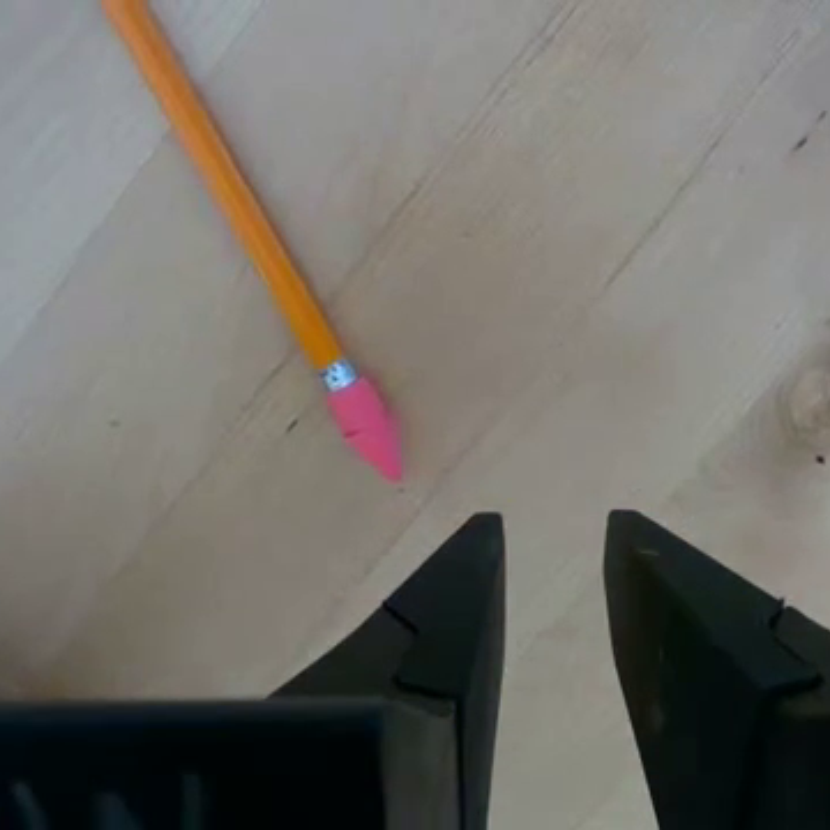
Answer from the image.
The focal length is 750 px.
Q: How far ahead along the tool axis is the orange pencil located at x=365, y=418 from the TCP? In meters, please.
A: 0.060 meters.
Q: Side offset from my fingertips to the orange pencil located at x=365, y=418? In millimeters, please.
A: 36 millimeters left.
